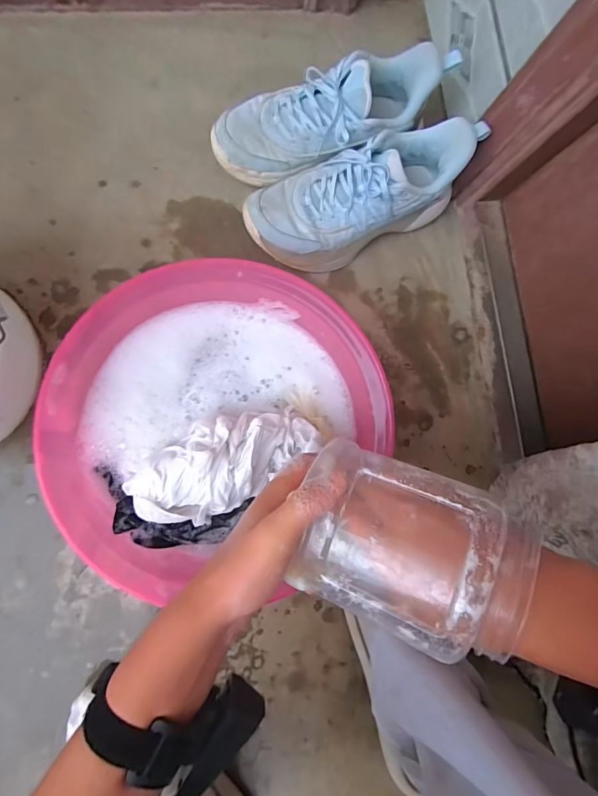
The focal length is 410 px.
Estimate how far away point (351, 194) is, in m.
0.441
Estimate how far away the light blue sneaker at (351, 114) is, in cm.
49.7
